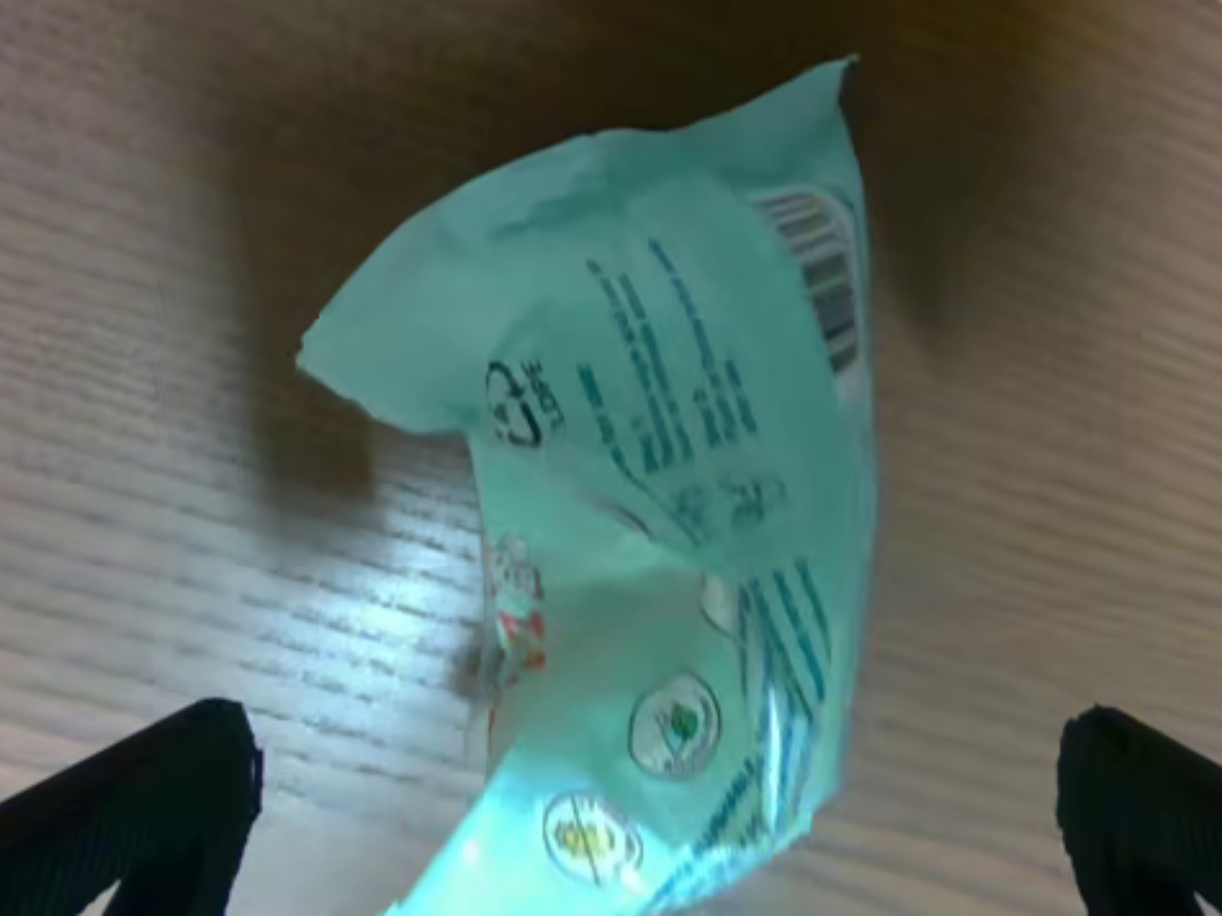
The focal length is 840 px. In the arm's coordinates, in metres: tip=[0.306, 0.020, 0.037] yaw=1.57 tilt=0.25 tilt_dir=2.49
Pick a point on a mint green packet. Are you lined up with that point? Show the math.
Mint green packet: at (605, 315)
Spot straight below the gripper: (635, 704)
Gap right in the image ≈ -0.003 m
Gap up in the image ≈ 0.048 m
Image right, in the arm's axes = (cos(yaw), sin(yaw)) = (cos(1.57), sin(1.57)) = (0.001, 1.000)
Image up, in the arm's axes = (-sin(yaw), cos(yaw)) = (-1.000, 0.001)
Move = gap right × image right + gap up × image up = -0.003 × (0.001, 1.000) + 0.048 × (-1.000, 0.001) = (-0.048, -0.003) m
Target = tip + move = (0.306, 0.020) + (-0.048, -0.003) = (0.258, 0.017) m
Distance to move = √((-0.048)² + (-0.003)²) = 0.048 m
Lined up (within 0.02 m)? 0.048 ≥ 0.02, so no
